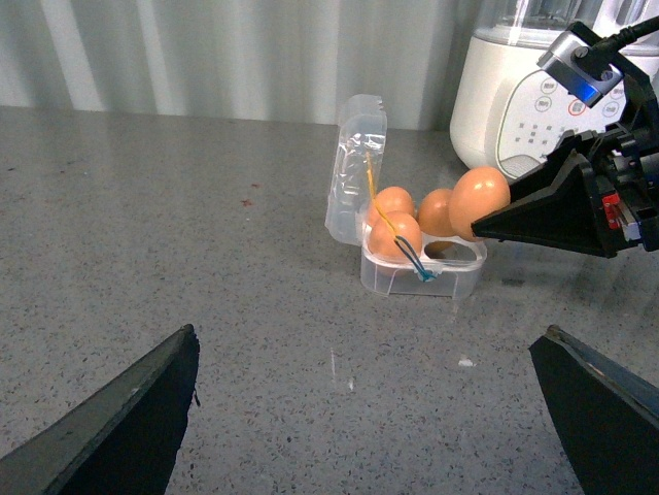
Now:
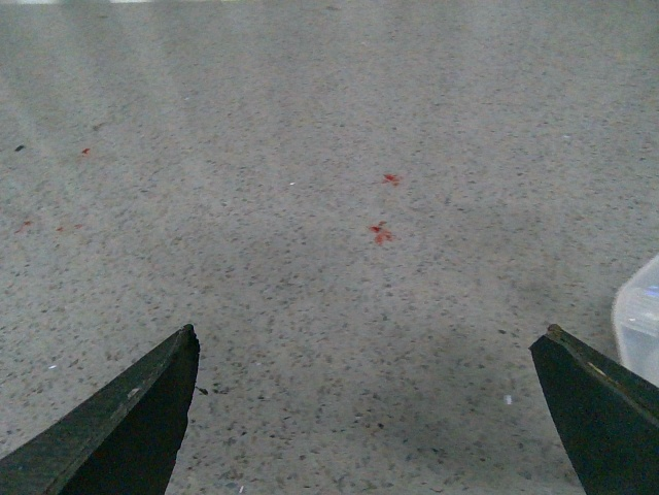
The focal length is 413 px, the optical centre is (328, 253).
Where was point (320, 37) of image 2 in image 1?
[223, 133]
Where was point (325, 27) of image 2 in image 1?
[227, 129]
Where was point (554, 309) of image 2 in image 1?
[325, 224]
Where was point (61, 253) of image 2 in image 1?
[53, 210]
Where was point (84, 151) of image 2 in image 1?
[63, 173]
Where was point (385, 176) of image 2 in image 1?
[251, 184]
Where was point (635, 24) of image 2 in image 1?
[400, 137]
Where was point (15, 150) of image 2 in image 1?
[8, 170]
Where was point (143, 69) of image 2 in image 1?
[102, 141]
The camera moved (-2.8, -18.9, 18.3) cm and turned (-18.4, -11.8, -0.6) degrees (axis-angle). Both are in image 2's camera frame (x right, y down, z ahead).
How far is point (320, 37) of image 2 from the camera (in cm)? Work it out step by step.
Match in image 1: (223, 133)
Lens distortion: small
With the camera's turn undone = (223, 133) rotated by (18.4, 11.8, 0.6) degrees = (303, -26)
Disparity in y = -26 - 37 = -63 px
Pixels from centre = -26 - 253 = -279 px
Depth = (focal length * move down - pixels from centre * move ahead) / disparity = (413 * (-18.9) - (-279) * 18.3) / (-63) = (-7805.7 - (-5105.7)) / (-63) = -2700 / (-63) = 42.9 cm
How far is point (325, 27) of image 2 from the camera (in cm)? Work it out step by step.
Match in image 1: (227, 129)
Lens distortion: small
With the camera's turn undone = (227, 129) rotated by (18.4, 11.8, 0.6) degrees = (308, -31)
Disparity in y = -31 - 27 = -58 px
Pixels from centre = -31 - 253 = -284 px
Depth = (focal length * move down - pixels from centre * move ahead) / disparity = (413 * (-18.9) - (-284) * 18.3) / (-58) = (-7805.7 - (-5197.2)) / (-58) = -2608.5 / (-58) = 45.0 cm
